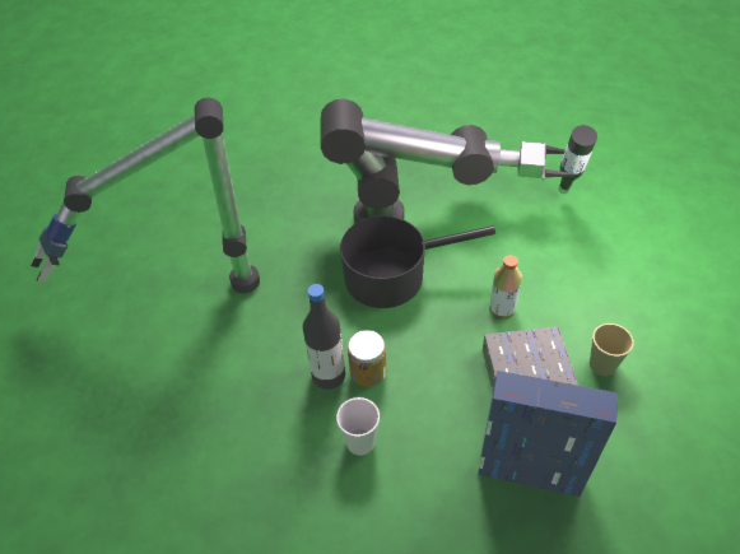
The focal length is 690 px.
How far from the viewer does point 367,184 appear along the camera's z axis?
1.68 meters

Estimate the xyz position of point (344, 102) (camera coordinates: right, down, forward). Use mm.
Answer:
(-59, -404, 1608)

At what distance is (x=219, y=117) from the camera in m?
1.32

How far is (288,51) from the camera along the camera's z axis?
7.801ft

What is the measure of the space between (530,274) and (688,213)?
48.5cm

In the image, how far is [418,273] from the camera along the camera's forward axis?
162.4 cm

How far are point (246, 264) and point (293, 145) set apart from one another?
545mm

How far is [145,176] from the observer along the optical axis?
6.537 feet

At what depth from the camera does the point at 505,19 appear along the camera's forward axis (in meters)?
2.46

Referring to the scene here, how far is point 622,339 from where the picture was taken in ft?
4.90

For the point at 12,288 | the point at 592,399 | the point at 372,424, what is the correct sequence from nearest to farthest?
the point at 592,399 → the point at 372,424 → the point at 12,288

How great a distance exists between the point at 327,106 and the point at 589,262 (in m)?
0.75

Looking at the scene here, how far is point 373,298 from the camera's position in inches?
64.28

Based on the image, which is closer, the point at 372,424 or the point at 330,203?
the point at 372,424

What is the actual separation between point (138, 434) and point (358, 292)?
0.58 meters

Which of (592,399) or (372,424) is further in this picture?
(372,424)

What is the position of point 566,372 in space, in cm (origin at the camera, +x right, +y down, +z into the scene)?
(41.2, 20.0, 145.6)

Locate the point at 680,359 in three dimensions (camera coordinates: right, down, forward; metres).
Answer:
(0.690, 0.184, 1.539)

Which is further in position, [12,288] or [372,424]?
[12,288]

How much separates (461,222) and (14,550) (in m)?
1.24

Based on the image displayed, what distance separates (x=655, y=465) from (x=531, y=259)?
57.6 cm

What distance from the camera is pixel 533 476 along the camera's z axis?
1.33 m

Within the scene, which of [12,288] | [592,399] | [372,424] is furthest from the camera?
[12,288]
